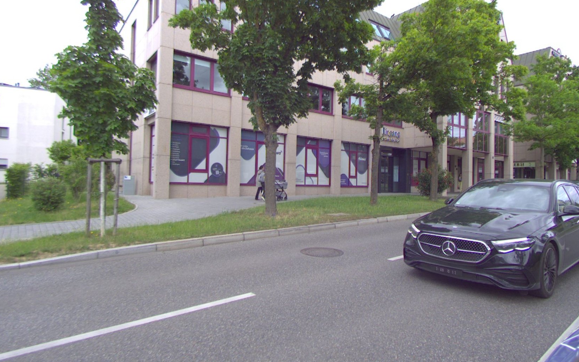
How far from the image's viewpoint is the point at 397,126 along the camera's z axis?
26.8 metres

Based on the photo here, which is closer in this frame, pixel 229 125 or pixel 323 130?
pixel 229 125

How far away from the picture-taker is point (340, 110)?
23.1 meters

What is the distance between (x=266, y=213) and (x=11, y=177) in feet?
53.5

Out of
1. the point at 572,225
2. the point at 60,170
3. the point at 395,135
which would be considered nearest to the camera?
the point at 572,225

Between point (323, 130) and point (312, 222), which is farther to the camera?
point (323, 130)

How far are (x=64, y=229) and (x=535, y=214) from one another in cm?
954

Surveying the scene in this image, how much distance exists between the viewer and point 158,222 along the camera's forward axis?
394 inches

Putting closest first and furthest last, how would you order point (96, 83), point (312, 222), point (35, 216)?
point (96, 83)
point (312, 222)
point (35, 216)

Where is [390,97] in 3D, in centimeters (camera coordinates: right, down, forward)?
(454, -360, 1550)

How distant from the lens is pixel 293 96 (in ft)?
34.3

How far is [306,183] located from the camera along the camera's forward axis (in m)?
21.9

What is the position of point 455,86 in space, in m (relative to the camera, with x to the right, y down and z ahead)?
(8.35, -4.54, 17.41)

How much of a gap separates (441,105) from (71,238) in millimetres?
17374

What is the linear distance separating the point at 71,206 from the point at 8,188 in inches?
307

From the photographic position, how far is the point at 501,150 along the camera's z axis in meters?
35.2

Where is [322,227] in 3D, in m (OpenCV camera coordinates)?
(0.91, 1.21, 9.57)

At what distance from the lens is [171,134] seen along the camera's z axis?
1694cm

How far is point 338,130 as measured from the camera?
75.1 feet

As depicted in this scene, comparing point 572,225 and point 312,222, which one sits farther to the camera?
point 312,222

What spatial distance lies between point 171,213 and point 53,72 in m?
5.74

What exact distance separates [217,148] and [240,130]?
4.92 ft

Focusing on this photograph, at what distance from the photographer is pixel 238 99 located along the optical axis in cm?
1857
